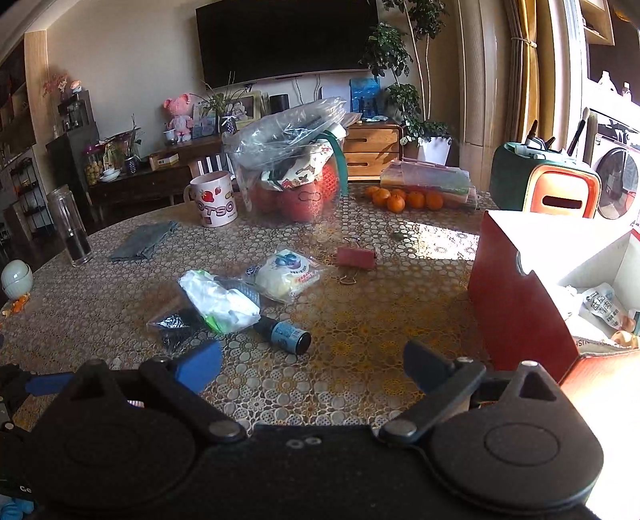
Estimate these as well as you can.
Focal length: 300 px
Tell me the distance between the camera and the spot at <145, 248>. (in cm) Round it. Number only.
49
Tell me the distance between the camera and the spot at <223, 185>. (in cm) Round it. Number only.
52
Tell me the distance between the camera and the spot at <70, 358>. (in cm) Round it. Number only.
29
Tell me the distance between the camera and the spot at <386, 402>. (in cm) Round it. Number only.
23
